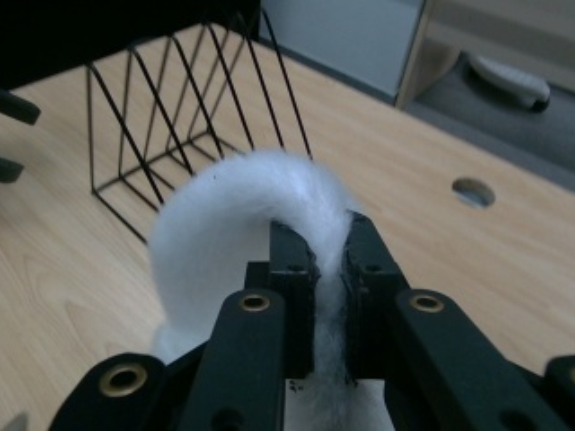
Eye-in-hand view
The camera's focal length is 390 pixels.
Query: Say the depth of the white fabric at (313, 223). Answer in a sentence.
Result: Its depth is about 97 millimetres.
Query: closer one? the surface at (518, 88) / the surface at (387, 266)
Answer in a sentence.
Result: The surface at (387, 266) is closer.
Query: I need to know: is the surface at (148, 31) over 900 millimetres from the camera? (yes/no)
Result: yes
Query: How far is the white fabric at (313, 223) to the surface at (96, 284)? Answer in a sentence.
Result: It's about 300 millimetres.
Query: Does the surface at (96, 284) sit beyond the 590 millimetres mark from the camera? (yes/no)
Result: no
Query: Please report the distance between the lens and the surface at (18, 169). Answer in a sentence.
Result: The camera is 347 millimetres from the surface at (18, 169).
